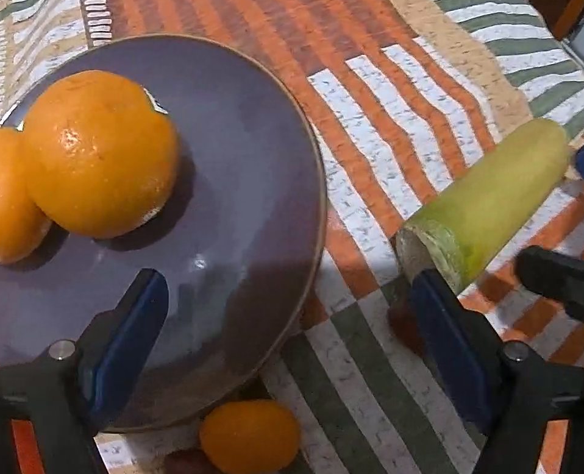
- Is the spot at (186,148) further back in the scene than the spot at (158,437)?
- yes
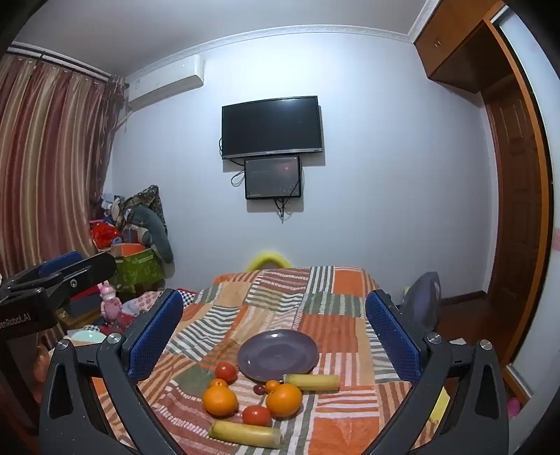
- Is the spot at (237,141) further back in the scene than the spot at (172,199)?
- no
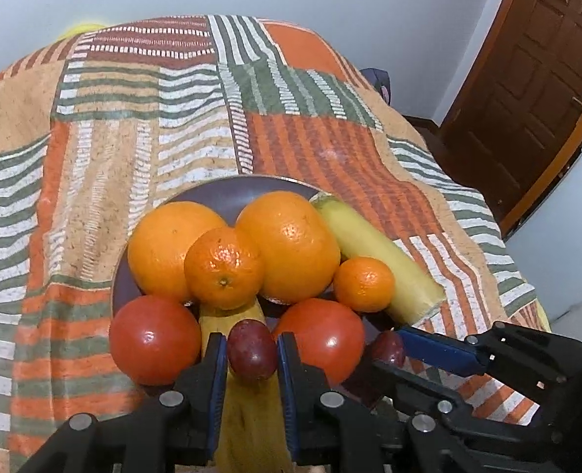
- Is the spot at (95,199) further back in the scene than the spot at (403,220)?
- no
